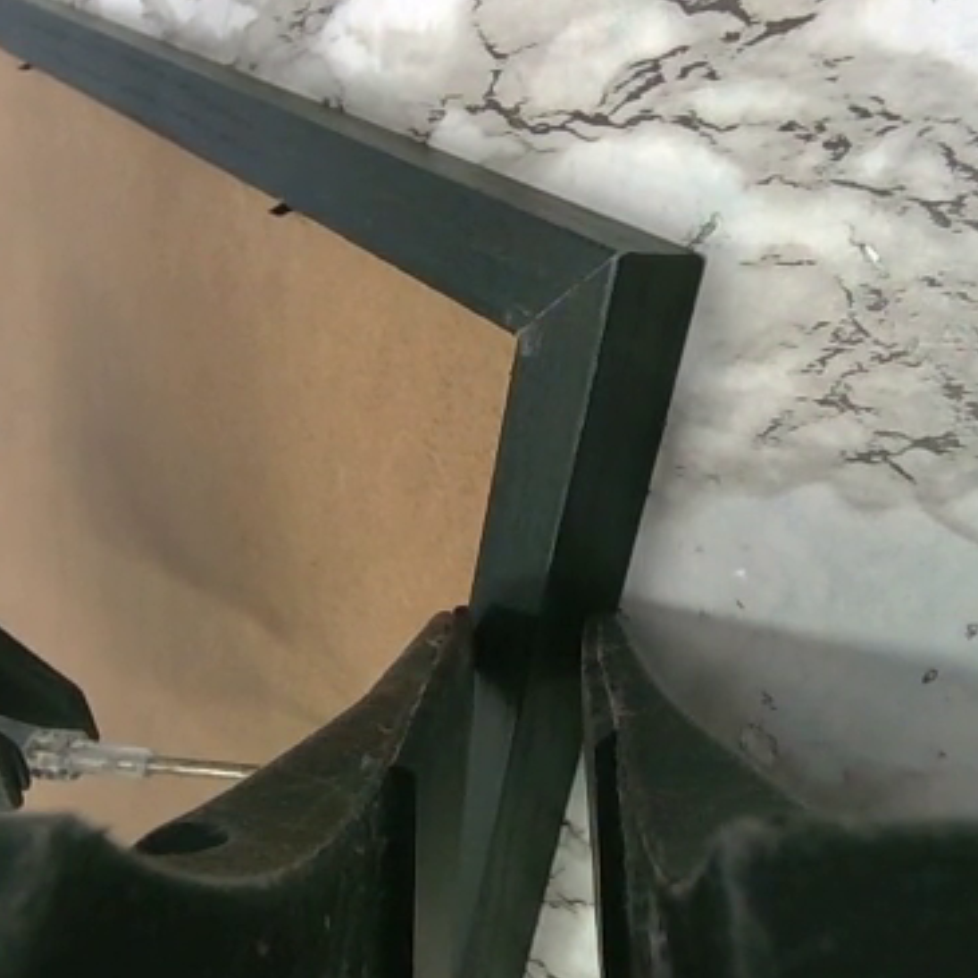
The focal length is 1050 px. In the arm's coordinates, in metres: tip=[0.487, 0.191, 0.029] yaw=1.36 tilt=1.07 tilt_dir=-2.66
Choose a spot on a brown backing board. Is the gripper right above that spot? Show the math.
Brown backing board: pixel (234, 422)
Spot straight below the gripper: (532, 635)
Offset right in the picture ≈ -0.095 m
Offset up in the picture ≈ 0.027 m
Picture right, in the arm's axes = (cos(yaw), sin(yaw)) = (cos(1.36), sin(1.36)) = (0.209, 0.978)
Picture up, in the arm's axes = (-sin(yaw), cos(yaw)) = (-0.978, 0.209)
Move = offset right × picture right + offset up × picture up = -0.095 × (0.209, 0.978) + 0.027 × (-0.978, 0.209) = (-0.046, -0.087) m
Goal = tip + move = (0.487, 0.191) + (-0.046, -0.087) = (0.441, 0.104) m
Distance to move = √((-0.046)² + (-0.087)²) = 0.098 m
Lined up (within 0.02 m)? 0.098 ≥ 0.02, so no
